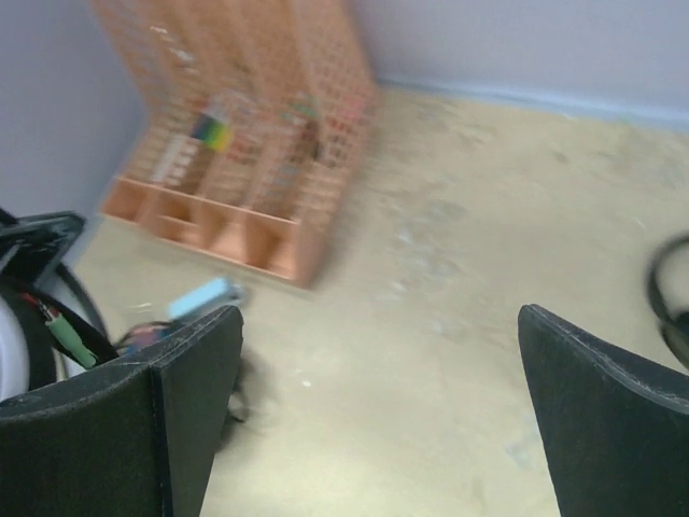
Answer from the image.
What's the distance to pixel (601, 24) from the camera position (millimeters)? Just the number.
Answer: 522
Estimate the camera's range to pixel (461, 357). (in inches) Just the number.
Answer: 22.1
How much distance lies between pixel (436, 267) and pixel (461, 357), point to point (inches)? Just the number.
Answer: 4.8
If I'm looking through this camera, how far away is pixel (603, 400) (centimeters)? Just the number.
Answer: 8.8
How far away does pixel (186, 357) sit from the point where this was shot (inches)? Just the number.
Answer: 4.3
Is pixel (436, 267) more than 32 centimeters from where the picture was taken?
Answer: Yes
